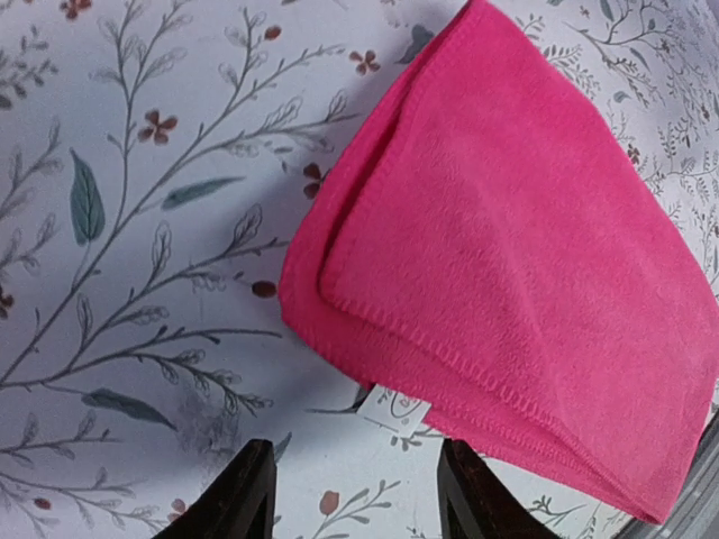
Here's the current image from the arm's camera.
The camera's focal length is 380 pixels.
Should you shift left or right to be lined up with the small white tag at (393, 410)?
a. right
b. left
a. right
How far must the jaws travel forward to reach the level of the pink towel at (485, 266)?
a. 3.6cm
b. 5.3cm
b. 5.3cm
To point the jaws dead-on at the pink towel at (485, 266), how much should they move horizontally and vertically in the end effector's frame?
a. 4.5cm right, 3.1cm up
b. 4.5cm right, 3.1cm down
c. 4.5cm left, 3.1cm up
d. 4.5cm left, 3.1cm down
a. 4.5cm right, 3.1cm up
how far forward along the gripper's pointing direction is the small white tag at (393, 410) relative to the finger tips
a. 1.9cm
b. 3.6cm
b. 3.6cm
